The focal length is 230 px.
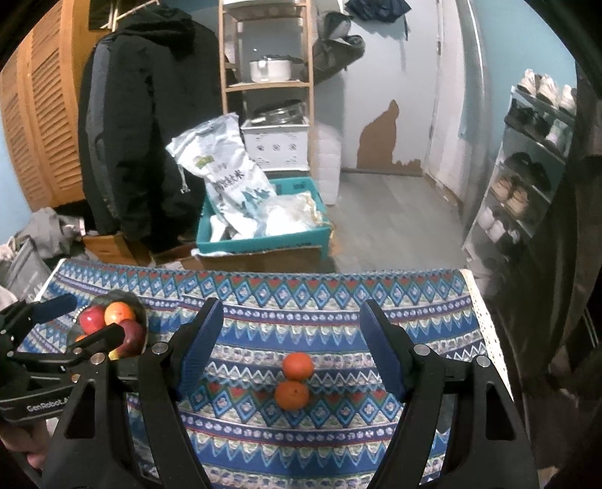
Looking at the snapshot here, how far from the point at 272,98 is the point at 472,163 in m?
1.166

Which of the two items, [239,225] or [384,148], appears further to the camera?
[384,148]

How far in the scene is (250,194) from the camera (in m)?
0.638

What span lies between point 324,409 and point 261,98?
1097 millimetres

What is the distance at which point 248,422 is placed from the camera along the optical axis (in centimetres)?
25.5

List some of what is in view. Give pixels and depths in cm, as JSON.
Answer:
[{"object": "cloth", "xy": [338, 312], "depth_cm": 39.1}]

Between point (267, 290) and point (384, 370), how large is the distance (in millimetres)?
359

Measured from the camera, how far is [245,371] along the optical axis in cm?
31.9

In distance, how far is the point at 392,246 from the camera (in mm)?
1051

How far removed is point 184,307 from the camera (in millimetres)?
377

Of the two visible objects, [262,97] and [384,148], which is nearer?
[262,97]

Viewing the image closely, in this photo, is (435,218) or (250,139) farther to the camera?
(435,218)

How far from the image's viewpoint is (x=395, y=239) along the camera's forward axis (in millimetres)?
1085

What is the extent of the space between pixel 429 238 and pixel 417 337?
918 millimetres

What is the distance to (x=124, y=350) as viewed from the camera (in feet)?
0.898

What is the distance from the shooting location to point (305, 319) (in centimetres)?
38.7

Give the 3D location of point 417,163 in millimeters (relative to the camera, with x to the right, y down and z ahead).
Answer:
(998, -637, 1570)

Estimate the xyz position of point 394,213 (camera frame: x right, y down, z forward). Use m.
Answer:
(0.603, -0.177, 1.255)
